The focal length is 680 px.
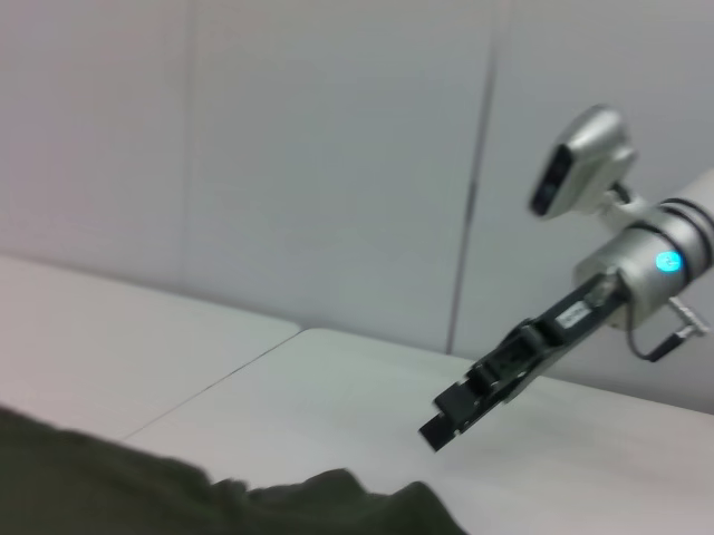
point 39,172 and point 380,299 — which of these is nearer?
point 380,299

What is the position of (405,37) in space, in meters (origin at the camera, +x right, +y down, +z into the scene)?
(0.062, -0.260, 0.756)

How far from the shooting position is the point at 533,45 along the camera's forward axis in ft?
2.319

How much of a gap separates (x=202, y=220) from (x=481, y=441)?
19.46 inches

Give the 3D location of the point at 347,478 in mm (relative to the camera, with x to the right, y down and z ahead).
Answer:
(-1, 155, 509)

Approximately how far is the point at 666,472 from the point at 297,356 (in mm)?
384

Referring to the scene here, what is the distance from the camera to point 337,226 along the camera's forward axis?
841 mm

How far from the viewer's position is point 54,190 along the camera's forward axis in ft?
3.262

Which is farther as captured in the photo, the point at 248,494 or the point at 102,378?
the point at 102,378

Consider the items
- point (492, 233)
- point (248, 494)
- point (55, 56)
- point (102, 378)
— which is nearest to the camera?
point (248, 494)

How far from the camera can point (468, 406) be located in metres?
0.465

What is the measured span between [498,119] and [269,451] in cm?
42.5

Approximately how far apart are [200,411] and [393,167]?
1.177 ft

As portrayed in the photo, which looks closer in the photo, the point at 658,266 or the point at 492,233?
the point at 658,266

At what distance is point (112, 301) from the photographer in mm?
893

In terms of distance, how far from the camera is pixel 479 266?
78.2cm

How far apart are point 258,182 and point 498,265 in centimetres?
32.1

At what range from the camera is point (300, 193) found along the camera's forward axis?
0.850 meters

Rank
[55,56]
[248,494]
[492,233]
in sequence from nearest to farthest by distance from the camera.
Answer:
[248,494]
[492,233]
[55,56]

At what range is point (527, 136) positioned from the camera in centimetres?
73.0

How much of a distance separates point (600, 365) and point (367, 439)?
12.26 inches

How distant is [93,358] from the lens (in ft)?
2.339

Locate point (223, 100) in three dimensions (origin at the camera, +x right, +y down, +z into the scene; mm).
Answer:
(-159, -217, 864)
